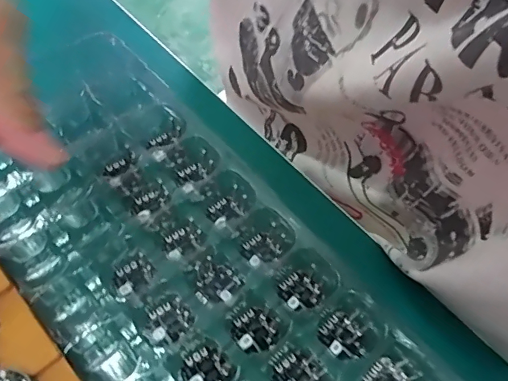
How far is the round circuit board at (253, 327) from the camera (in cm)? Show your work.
Edges: (229, 327), (283, 327)
True size ≈ 2.8 cm
Size in the image = 283 - 229 = 54 px
Focal length ≈ 450 px
Depth = focal length * true size / size in the image = 450 * 2.8 / 54 = 23.3 cm
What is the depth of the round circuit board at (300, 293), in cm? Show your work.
Edges: (277, 290), (323, 290)
True size ≈ 2.5 cm
Size in the image = 323 - 277 = 46 px
Depth = focal length * true size / size in the image = 450 * 2.5 / 46 = 24.5 cm
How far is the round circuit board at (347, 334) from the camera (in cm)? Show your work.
Edges: (328, 314), (365, 354)
True size ≈ 2.8 cm
Size in the image = sqrt((365 - 328)^2 + (354 - 314)^2) = 54 px
Depth = focal length * true size / size in the image = 450 * 2.8 / 54 = 23.3 cm
